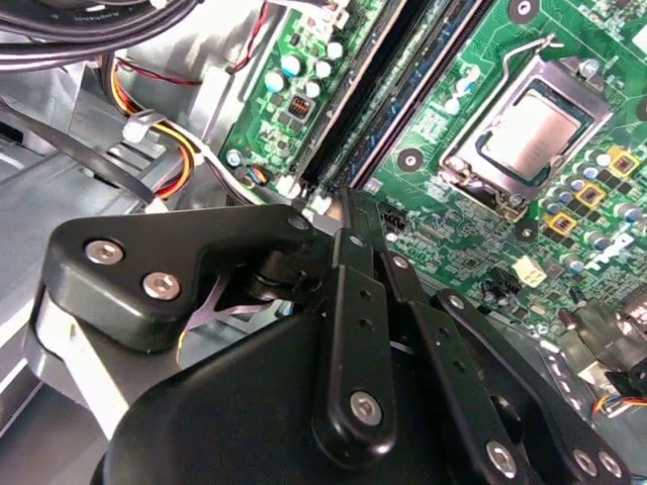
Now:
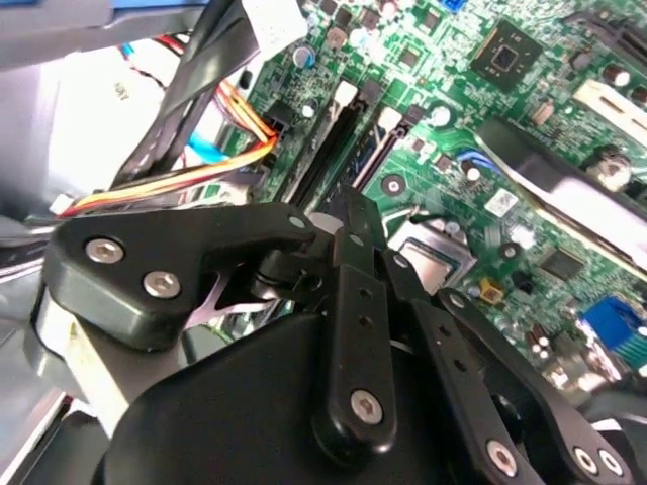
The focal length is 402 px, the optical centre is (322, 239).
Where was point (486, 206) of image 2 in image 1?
[636, 38]
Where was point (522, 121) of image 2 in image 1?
out of view
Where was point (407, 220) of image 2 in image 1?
[536, 56]
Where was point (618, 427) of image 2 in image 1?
out of view
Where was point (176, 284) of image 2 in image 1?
on the gripper
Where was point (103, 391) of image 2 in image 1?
on the gripper
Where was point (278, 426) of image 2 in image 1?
on the gripper
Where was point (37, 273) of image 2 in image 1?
[78, 90]
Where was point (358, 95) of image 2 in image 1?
out of view
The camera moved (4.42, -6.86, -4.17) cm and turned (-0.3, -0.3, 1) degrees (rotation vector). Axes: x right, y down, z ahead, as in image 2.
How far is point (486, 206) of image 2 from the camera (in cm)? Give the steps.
Same point in image 1: (636, 38)
Lens distortion: small
Corrected for the turn = (636, 38) rotated by (0.3, 0.3, -1) degrees = (637, 29)
Disparity in y = 29 - 206 = -177 px
Pixels from centre = 29 - 239 = -210 px
Depth = (focal length × move down - pixels from centre × move ahead) / disparity = (402 × (-6.86) - (-210) × (-4.17)) / (-177) = (-2757.72 - 875.7) / (-177) = -3633.42 / (-177) = 20.5 cm
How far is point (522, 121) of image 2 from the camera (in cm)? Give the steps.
Same point in image 1: out of view, so can't triangulate
Depth by eye ≈ 17.9 cm
